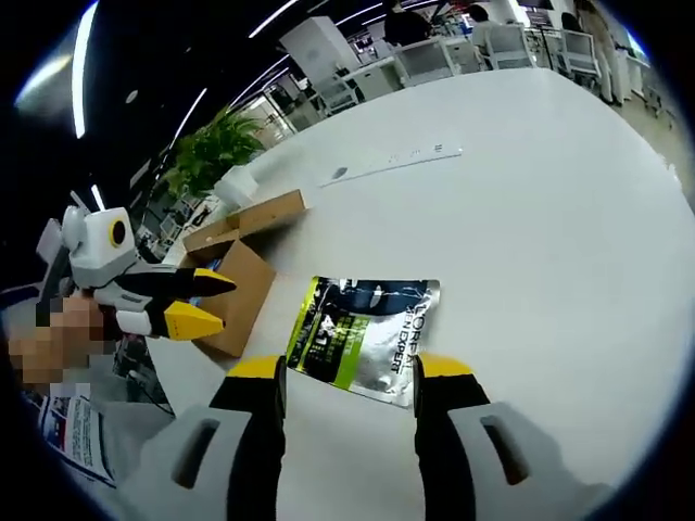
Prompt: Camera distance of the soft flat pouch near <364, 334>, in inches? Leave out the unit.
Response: 8.5

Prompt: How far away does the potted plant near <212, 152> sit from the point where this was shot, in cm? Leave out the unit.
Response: 58.2

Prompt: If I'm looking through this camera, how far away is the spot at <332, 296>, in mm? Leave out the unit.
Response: 266

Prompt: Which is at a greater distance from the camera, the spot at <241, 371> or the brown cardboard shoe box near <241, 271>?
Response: brown cardboard shoe box near <241, 271>

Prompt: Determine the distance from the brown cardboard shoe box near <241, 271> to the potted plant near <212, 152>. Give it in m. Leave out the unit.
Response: 0.532

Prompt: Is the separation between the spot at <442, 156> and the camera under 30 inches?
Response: yes

